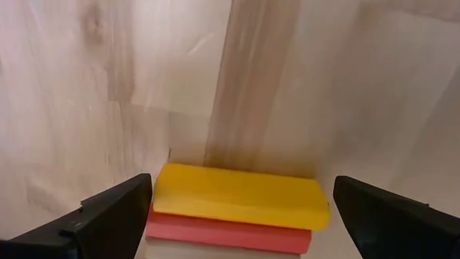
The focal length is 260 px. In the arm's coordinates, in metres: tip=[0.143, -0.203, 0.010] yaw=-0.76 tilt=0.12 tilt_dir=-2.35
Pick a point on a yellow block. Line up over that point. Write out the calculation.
Yellow block: pixel (207, 193)
Where the gripper would land: (243, 184)
Gap right in the picture ≈ -0.016 m
Gap up in the picture ≈ -0.002 m
Picture right, in the arm's axes = (cos(yaw), sin(yaw)) = (cos(-0.76), sin(-0.76)) = (0.725, -0.689)
Picture up, in the arm's axes = (-sin(yaw), cos(yaw)) = (0.689, 0.725)
Move = gap right · picture right + gap up · picture up = -0.016 · (0.725, -0.689) + (-0.002) · (0.689, 0.725) = (-0.013, 0.010) m
New position = tip + move = (0.143, -0.203) + (-0.013, 0.010) = (0.130, -0.193) m
Length of the move = √((-0.013)² + 0.010²) = 0.016 m
Lined up already (within 0.02 m)? 0.016 < 0.02, so yes
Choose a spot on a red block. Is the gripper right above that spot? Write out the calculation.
Red block: pixel (168, 227)
Where the gripper would land: (243, 184)
Gap right in the picture ≈ -0.034 m
Gap up in the picture ≈ -0.017 m
Picture right, in the arm's axes = (cos(yaw), sin(yaw)) = (cos(-0.76), sin(-0.76)) = (0.725, -0.689)
Picture up, in the arm's axes = (-sin(yaw), cos(yaw)) = (0.689, 0.725)
Move = gap right · picture right + gap up · picture up = -0.034 · (0.725, -0.689) + (-0.017) · (0.689, 0.725) = (-0.036, 0.011) m
New position = tip + move = (0.143, -0.203) + (-0.036, 0.011) = (0.107, -0.192) m
Length of the move = √((-0.036)² + 0.011²) = 0.038 m
Lined up (within 0.02 m)? 0.038 ≥ 0.02, so no
